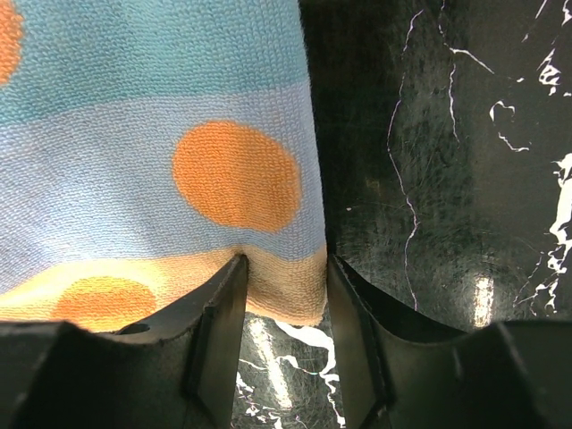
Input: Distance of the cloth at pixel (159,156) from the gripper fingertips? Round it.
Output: 7 cm
